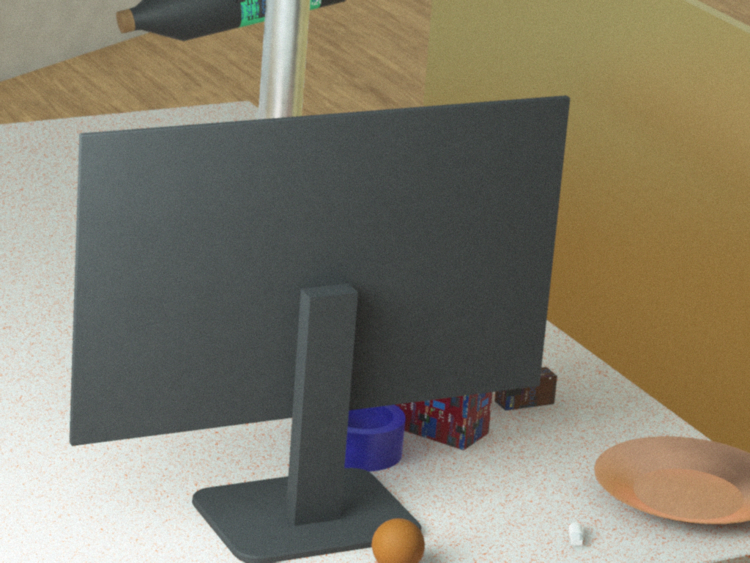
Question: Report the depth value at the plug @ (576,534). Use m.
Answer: 2.91 m

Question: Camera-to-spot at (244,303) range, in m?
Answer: 2.78 m

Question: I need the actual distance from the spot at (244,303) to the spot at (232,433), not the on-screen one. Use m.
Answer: 0.36 m

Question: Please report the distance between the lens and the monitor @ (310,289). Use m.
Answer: 2.80 m

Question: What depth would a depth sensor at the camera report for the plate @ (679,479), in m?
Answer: 3.08 m

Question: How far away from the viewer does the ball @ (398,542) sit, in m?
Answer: 2.79 m

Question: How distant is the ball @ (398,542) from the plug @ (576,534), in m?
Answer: 0.23 m

